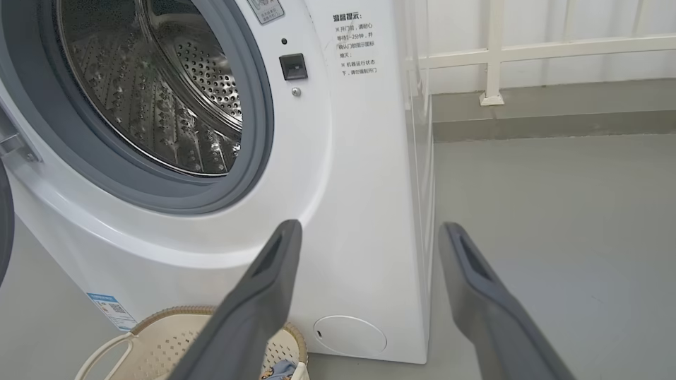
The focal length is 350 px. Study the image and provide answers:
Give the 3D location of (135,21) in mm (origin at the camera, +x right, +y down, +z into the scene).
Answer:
(-353, -294, 606)

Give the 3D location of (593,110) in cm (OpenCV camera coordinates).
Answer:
(73.6, -22.8, 95.2)

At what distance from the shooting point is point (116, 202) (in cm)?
47.2

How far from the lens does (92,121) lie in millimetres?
467

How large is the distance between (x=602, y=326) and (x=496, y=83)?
0.771m

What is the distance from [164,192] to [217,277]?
0.433 ft

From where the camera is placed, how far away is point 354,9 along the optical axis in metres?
0.242

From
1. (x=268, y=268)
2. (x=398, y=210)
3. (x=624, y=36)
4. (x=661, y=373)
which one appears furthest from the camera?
(x=624, y=36)

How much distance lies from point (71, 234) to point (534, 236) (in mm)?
803

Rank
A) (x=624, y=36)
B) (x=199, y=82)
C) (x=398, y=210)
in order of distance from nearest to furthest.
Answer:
(x=398, y=210)
(x=199, y=82)
(x=624, y=36)

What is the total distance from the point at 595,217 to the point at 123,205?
0.859 m

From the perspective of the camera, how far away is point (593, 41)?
0.933 metres

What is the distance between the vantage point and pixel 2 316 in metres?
0.790

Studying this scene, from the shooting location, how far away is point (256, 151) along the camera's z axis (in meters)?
0.361

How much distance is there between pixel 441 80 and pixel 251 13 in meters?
0.994

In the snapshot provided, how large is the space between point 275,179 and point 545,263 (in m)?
0.545

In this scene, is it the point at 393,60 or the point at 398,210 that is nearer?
the point at 393,60

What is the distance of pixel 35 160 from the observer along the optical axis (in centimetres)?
45.6

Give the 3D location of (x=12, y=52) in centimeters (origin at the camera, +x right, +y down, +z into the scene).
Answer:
(-34.6, -14.6, 36.8)

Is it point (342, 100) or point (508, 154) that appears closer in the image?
point (342, 100)

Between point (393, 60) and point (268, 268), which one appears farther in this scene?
point (393, 60)

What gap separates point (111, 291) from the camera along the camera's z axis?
1.954 ft

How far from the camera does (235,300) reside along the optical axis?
0.238 feet
